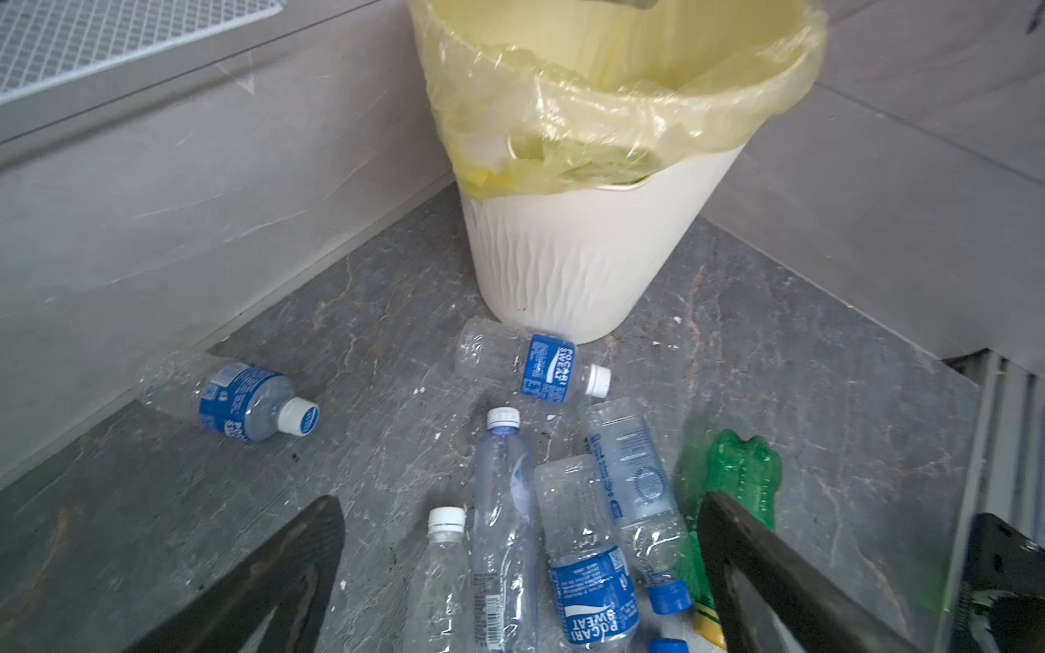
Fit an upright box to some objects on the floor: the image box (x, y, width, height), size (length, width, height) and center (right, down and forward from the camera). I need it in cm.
1. clear plastic bottle: [137, 350, 182, 91]; [16.1, 5.6, 6.3]; [-27.9, 7.0, 36.5] cm
2. clear plastic bottle: [456, 318, 155, 85]; [15.7, 5.4, 6.5]; [1.0, 4.6, 39.4] cm

